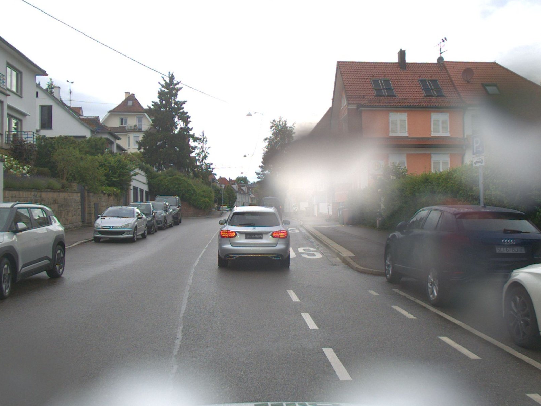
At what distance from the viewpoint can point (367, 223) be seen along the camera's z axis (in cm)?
3100

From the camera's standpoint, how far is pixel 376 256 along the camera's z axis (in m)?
14.8

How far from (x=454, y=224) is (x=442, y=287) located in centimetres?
92

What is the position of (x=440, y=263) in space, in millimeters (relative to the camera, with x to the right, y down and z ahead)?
(2560, 868, 8227)

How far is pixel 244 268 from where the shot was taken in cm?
1258

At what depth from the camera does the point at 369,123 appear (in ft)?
139

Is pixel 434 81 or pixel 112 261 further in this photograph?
pixel 434 81

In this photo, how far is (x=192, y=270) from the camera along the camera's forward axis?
12487 millimetres

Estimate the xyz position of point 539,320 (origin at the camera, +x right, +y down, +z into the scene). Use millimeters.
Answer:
(2848, 1183, 5795)

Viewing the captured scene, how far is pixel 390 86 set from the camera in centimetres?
4463

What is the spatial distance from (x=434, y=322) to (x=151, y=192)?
4884cm

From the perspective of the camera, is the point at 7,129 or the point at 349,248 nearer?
the point at 349,248

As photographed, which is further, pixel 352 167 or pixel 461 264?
pixel 352 167

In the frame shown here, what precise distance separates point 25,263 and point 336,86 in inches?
1621

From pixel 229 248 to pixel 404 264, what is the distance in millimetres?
3992

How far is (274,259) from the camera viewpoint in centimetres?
1235

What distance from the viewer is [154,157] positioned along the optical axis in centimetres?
5880

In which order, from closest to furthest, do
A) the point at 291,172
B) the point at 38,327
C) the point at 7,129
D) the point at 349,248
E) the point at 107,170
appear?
the point at 38,327, the point at 349,248, the point at 7,129, the point at 107,170, the point at 291,172

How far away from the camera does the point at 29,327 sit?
6.90 m

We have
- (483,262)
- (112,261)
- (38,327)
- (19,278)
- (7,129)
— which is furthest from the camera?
(7,129)

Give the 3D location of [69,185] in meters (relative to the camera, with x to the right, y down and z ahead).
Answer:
(-10.78, -0.88, 29.31)

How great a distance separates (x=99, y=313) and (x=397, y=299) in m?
4.66

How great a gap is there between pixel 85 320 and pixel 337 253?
33.2 feet
